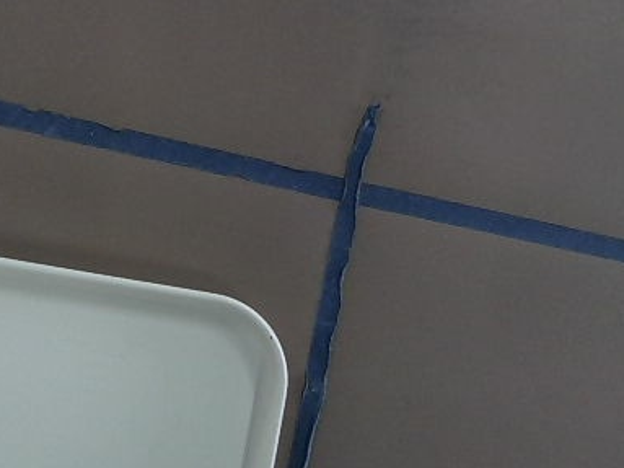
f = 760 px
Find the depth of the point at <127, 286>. 297 millimeters
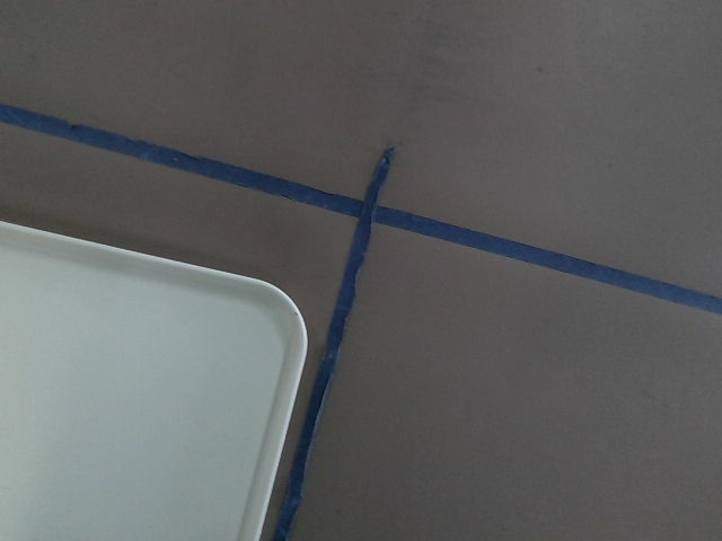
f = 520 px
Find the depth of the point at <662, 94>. 324 millimeters
